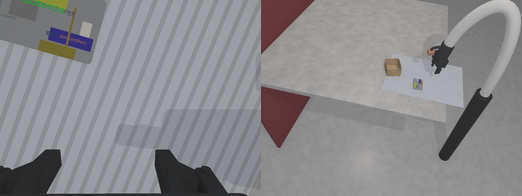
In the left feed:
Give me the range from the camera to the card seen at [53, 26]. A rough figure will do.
Around 15 cm.

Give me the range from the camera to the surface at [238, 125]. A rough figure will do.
Around 17 cm.

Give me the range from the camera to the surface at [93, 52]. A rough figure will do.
Around 15 cm.

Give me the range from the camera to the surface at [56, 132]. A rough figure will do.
Around 16 cm.

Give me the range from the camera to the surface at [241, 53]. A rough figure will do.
Around 16 cm.

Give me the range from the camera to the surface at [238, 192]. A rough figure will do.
Around 17 cm.

